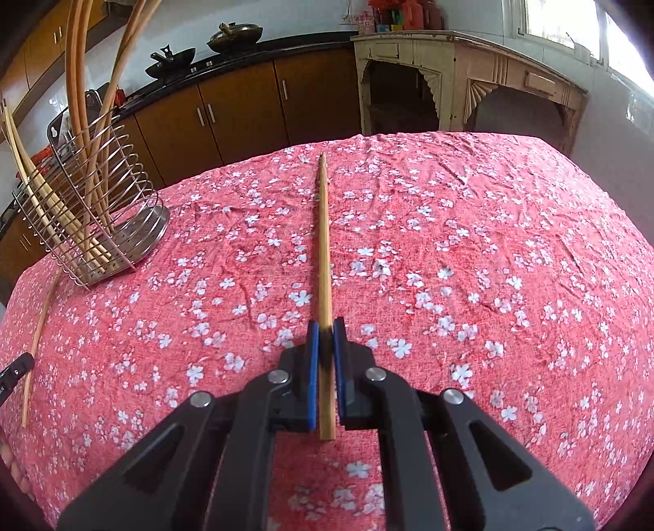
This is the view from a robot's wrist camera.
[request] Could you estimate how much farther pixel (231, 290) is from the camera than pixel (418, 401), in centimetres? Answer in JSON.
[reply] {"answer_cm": 8.4}
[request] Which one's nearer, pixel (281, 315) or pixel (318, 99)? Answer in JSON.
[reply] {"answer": "pixel (281, 315)"}
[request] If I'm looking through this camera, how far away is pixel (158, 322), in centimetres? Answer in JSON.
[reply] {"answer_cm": 13.9}
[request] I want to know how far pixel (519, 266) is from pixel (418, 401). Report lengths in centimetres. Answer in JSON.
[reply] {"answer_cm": 13.5}
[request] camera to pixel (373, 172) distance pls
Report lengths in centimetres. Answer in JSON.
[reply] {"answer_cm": 22.3}
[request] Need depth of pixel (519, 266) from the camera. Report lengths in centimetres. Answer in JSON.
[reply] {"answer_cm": 13.8}
